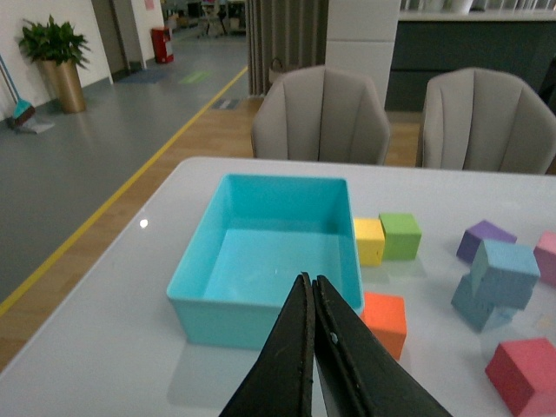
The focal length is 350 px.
**Question:** Distance of point 183,326 from the lens?
A. 23.0 cm B. 44.4 cm
**Answer:** B. 44.4 cm

**Question:** What's the 3D distance point 183,326 to point 16,400?
A. 8.0 cm B. 5.0 cm C. 21.3 cm D. 13.1 cm
**Answer:** C. 21.3 cm

**Question:** how far is it point 518,354 to point 444,162
A. 75.6 cm B. 137.0 cm C. 248.2 cm
**Answer:** A. 75.6 cm

**Question:** What distance is point 444,162 from the camera at?
A. 103.8 cm B. 49.7 cm C. 23.8 cm
**Answer:** A. 103.8 cm

**Question:** depth of point 277,95
A. 28.8 cm B. 53.2 cm C. 182.3 cm D. 98.5 cm
**Answer:** D. 98.5 cm

